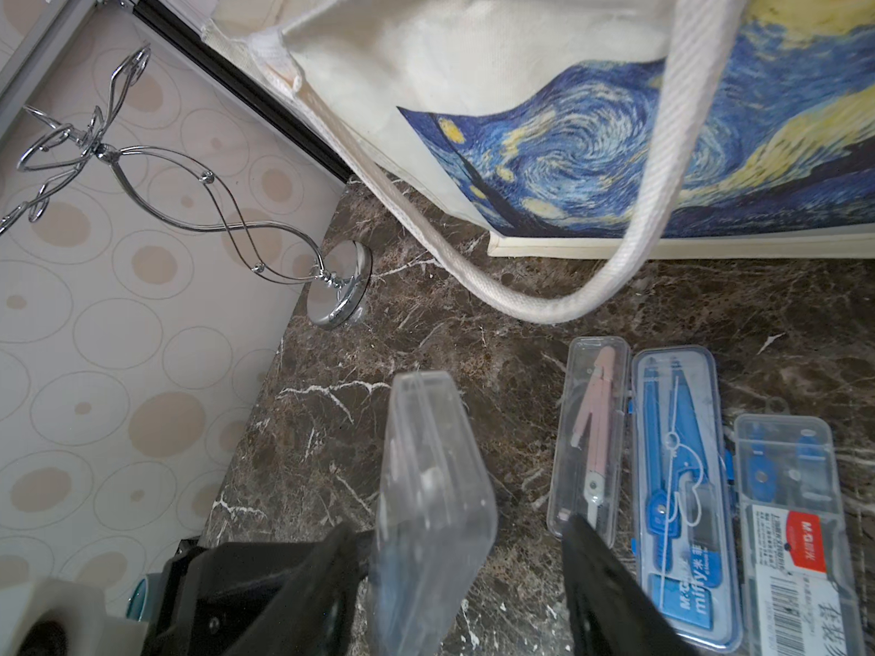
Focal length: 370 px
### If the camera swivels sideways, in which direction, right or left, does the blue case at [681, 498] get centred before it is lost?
right

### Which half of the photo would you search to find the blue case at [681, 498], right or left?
right

